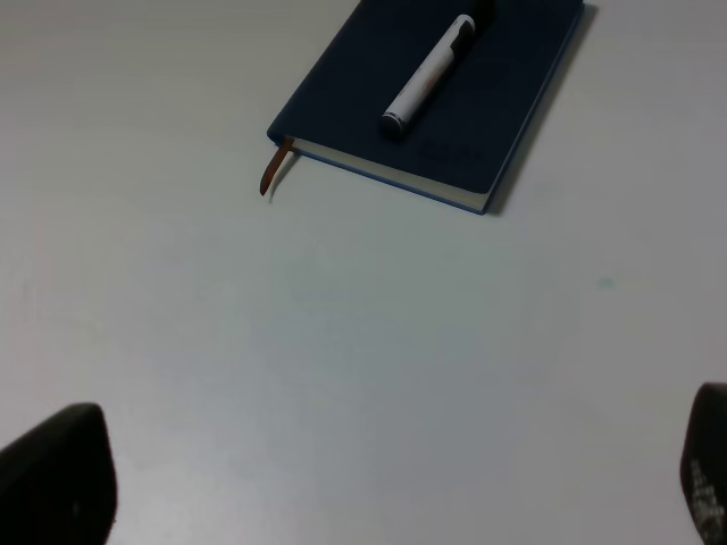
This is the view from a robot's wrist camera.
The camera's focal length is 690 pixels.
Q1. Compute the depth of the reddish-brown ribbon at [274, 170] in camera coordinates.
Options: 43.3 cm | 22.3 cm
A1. 43.3 cm

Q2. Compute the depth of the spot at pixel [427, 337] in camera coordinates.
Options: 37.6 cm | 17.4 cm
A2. 37.6 cm

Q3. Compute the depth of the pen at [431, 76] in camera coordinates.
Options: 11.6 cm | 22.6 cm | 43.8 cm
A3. 43.8 cm

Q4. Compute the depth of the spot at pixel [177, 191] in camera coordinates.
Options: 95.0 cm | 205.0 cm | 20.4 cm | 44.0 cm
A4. 44.0 cm

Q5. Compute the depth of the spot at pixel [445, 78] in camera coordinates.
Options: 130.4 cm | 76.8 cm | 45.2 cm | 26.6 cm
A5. 45.2 cm

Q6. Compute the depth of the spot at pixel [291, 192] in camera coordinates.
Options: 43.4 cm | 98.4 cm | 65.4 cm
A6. 43.4 cm

